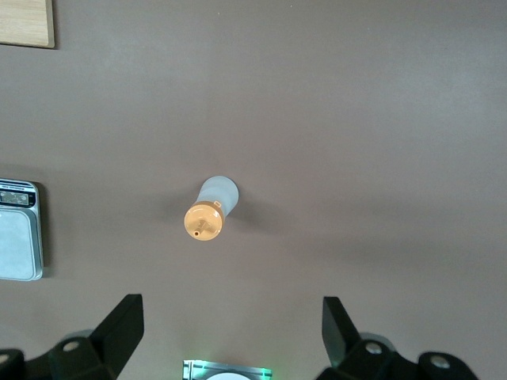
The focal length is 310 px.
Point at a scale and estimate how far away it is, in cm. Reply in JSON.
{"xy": [21, 263], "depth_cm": 58.5}
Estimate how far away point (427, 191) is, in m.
0.56
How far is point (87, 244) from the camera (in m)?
0.61
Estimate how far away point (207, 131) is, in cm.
54.6
